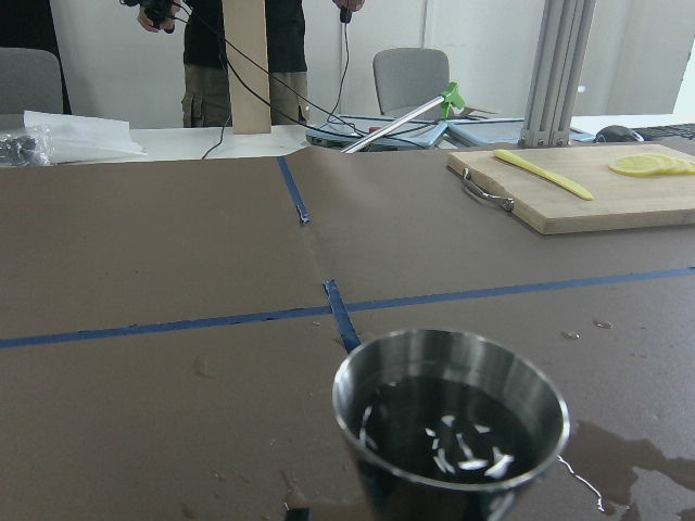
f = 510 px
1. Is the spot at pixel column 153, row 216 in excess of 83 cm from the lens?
Nope.
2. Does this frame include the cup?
Yep.
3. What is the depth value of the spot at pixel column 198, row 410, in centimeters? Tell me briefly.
Roughly 26.4 cm from the viewpoint.
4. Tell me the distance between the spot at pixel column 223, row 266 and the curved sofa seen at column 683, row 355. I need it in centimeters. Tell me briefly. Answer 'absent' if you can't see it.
absent
